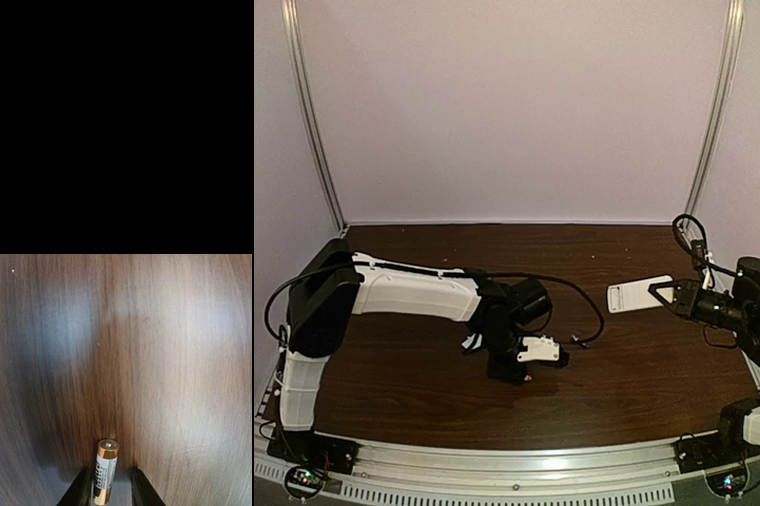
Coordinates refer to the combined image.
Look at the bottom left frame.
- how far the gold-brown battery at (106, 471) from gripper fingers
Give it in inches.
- About 0.5 inches.
